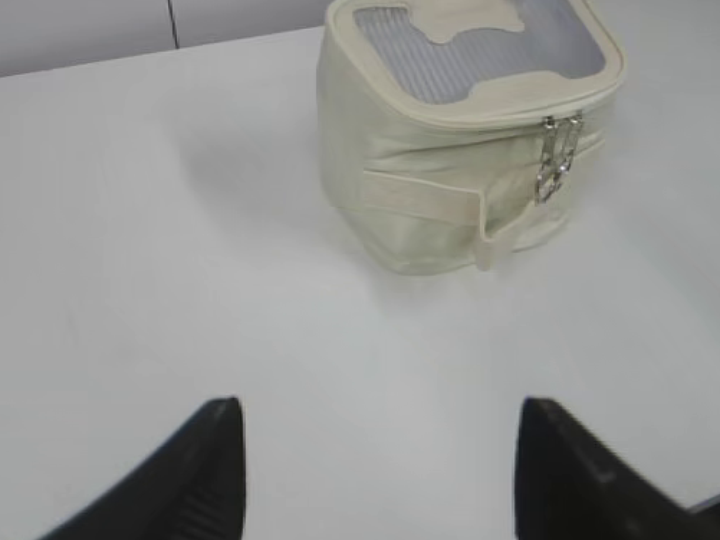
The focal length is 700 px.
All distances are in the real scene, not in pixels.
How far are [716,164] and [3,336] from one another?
21.45 inches

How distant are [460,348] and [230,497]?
34.4 centimetres

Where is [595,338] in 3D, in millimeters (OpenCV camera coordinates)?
(150, 43, 452)

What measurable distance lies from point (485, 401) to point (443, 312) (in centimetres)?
7.0

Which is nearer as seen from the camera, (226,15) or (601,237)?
(601,237)

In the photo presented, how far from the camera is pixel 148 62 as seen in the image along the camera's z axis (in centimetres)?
67.2

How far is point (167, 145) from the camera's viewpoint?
0.581 metres

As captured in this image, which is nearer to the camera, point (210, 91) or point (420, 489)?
point (420, 489)

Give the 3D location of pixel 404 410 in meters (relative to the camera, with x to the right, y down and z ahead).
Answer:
(0.026, 0.081, 0.411)

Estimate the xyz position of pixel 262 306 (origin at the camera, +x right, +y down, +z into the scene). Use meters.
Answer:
(-0.064, 0.024, 0.463)

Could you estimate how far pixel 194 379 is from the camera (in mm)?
422

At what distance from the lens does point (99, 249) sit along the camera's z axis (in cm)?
49.5

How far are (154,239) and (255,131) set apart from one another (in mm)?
146

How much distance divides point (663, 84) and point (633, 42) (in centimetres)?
8.1

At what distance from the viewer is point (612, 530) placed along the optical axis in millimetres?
79

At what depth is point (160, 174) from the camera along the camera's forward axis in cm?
55.5

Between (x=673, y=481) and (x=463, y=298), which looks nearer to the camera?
(x=673, y=481)

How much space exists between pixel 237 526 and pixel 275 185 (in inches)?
17.66

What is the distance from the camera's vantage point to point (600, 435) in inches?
15.85

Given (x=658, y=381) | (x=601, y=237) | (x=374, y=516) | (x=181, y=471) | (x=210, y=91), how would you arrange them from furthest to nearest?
1. (x=210, y=91)
2. (x=601, y=237)
3. (x=658, y=381)
4. (x=374, y=516)
5. (x=181, y=471)

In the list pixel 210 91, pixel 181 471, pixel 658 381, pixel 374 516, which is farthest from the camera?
pixel 210 91

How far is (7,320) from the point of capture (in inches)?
17.64

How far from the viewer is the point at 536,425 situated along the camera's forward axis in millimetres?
107
